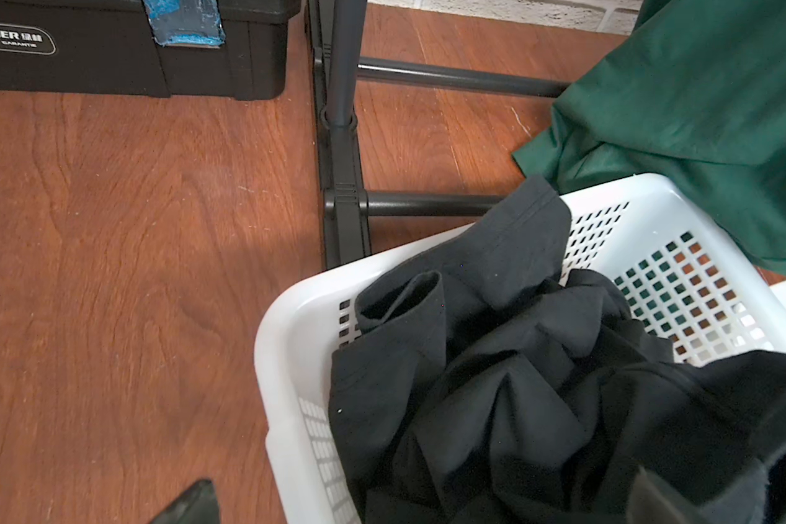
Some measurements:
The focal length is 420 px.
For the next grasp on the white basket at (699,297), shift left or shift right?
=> Hmm, right.
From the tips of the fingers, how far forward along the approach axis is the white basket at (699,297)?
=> 22.6 cm or so.
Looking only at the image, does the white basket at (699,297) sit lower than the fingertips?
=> No.
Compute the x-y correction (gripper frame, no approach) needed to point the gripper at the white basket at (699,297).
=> Go 22.2 cm to the right and 9.5 cm down.
